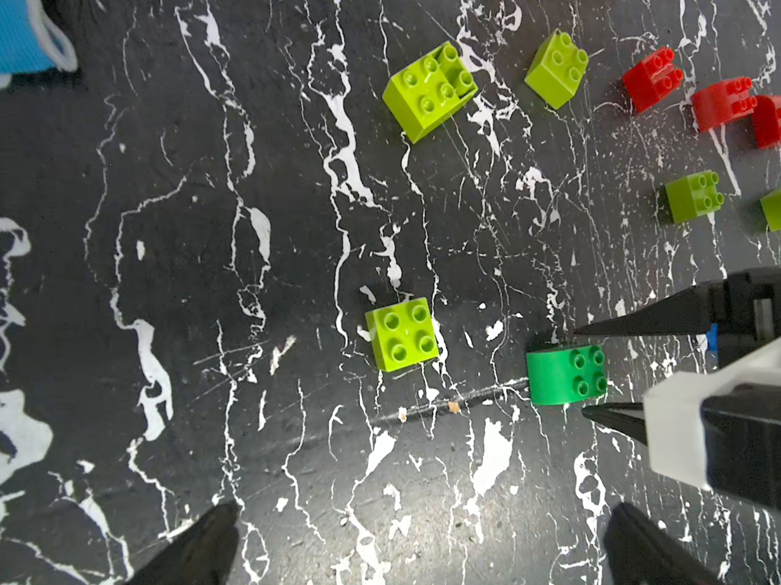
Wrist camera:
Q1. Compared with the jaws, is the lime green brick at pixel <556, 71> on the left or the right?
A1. Right.

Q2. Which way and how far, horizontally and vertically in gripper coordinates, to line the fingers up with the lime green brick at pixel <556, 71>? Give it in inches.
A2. 3.5 inches right / 4.2 inches up.

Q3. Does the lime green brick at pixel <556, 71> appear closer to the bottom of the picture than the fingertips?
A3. No.

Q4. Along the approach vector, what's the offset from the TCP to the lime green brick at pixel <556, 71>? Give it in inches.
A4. About 9.3 inches.

